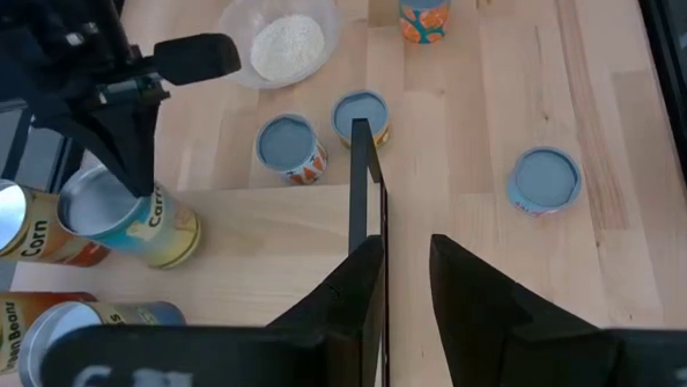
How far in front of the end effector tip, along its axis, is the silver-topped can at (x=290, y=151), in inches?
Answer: 11.1 in
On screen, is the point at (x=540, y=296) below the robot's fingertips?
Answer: Yes
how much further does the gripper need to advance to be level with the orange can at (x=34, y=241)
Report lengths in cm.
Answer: 18.2 cm
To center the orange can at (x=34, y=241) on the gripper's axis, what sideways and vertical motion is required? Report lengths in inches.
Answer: Left by 11.7 in, down by 3.9 in
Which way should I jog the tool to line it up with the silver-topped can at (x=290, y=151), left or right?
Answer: Left
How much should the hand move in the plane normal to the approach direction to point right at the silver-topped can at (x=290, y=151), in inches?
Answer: Left by 3.7 in, down by 1.8 in
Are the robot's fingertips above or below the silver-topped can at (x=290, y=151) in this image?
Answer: Below
